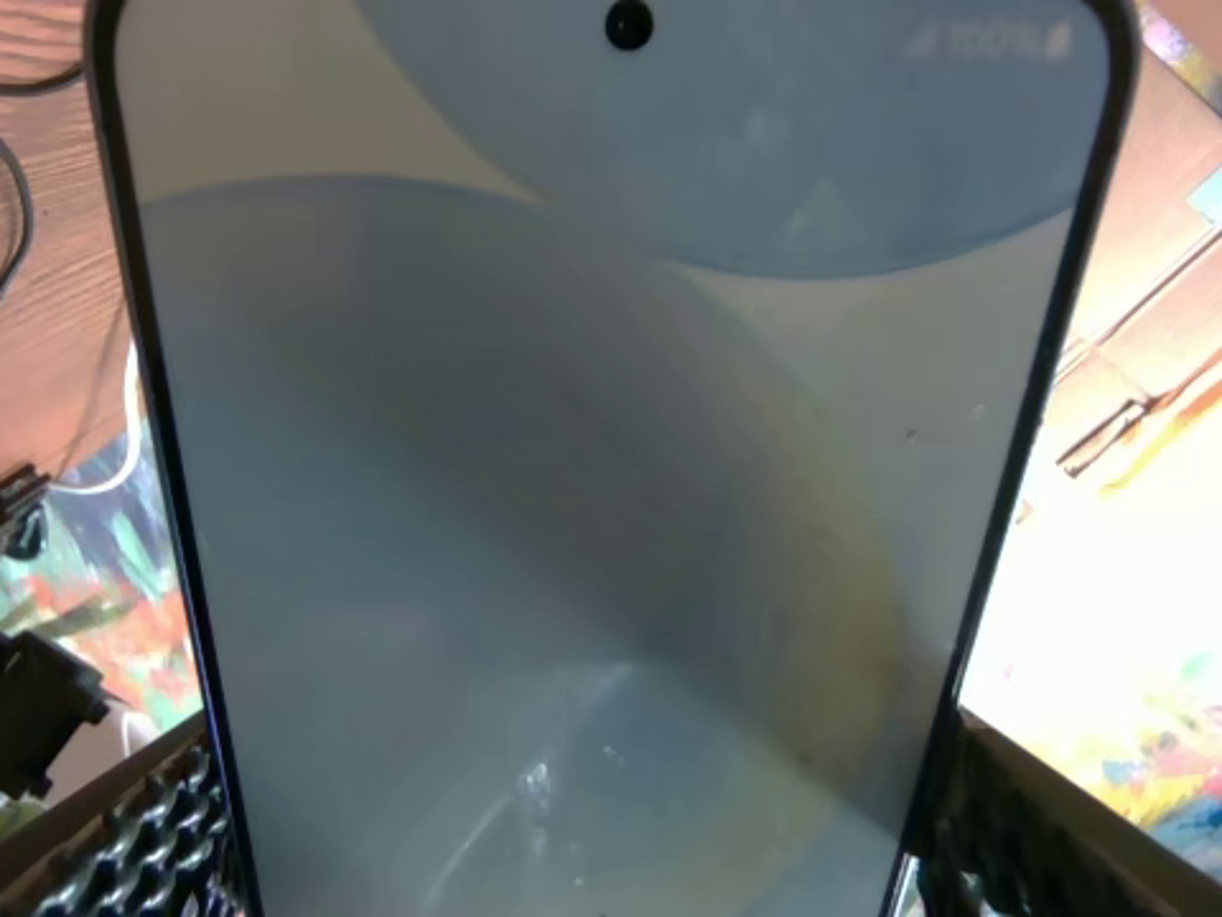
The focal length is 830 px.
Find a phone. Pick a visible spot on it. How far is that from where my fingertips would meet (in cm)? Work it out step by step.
Where the fingertips would meet: at (544, 753), depth ≈ 9.5 cm
Phone: at (602, 459), depth ≈ 7.1 cm
Ahead = object depth - fingertip depth = 7.1 - 9.5 = -2.4 cm
Right of the fingertips ≈ 0.5 cm
Down from the fingertips ≈ -3.4 cm
Straight-line distance = √(ahead² + right² + down²) = √((-2.4)² + 0.5² + (-3.4)²) = 4.2 cm
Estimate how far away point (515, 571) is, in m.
0.07
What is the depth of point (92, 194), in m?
0.46
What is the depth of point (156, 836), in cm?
7.2
